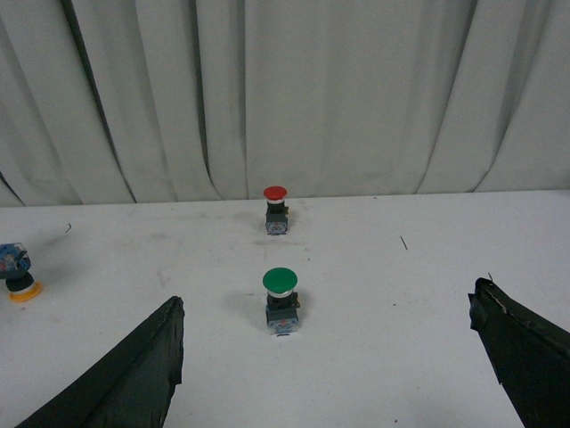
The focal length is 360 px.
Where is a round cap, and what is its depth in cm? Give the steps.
Pixel: (280, 280)
Edges: (263, 280), (297, 280)
Apparent span = 297 - 263 = 34 px
Physical span: about 3.7 cm
Distance = focal length * physical span / apparent span = 360 * 3.7 / 34 = 39.2 cm
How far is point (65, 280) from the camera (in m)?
0.522
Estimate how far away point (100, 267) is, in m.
0.545
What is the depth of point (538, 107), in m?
0.586
